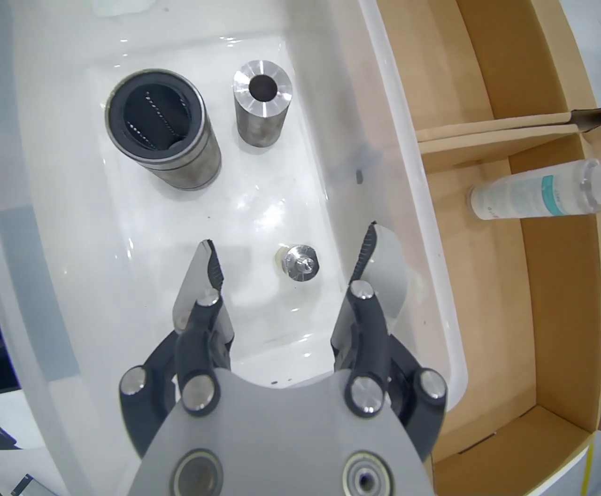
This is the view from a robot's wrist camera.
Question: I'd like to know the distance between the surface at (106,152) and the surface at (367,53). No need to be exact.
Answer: Roughly 20cm.

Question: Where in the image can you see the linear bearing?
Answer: (162,136)

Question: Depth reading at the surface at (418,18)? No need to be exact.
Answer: Somewhere near 21cm.

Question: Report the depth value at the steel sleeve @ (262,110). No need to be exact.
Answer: The camera is 14cm from the steel sleeve @ (262,110).

